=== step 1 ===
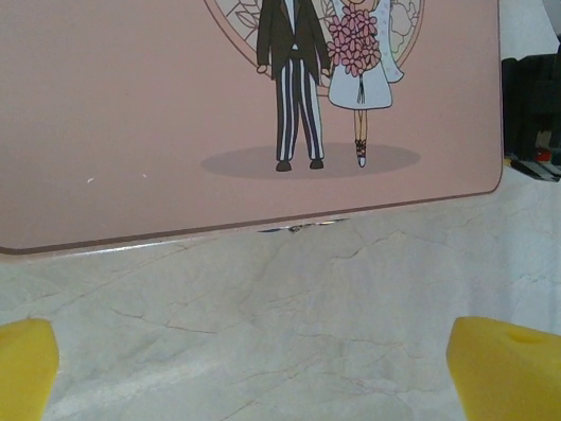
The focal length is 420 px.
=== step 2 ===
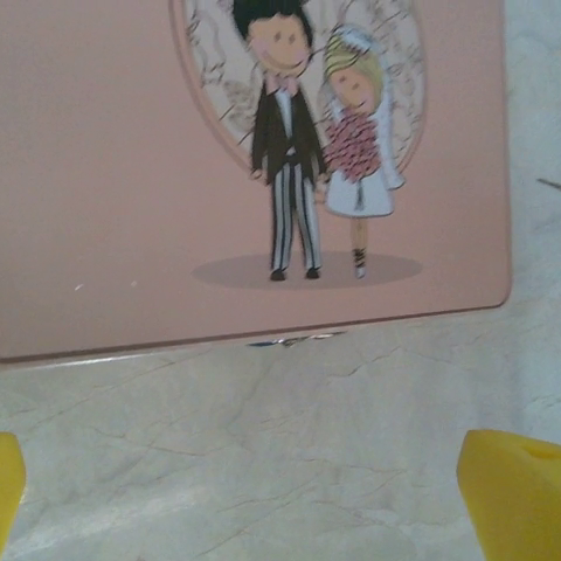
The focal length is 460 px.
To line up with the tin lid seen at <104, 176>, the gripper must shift left.
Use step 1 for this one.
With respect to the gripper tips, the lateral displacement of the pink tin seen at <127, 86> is 33 mm left.
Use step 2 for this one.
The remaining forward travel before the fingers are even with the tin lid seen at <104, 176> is 51 mm.
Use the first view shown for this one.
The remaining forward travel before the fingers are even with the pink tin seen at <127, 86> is 45 mm.
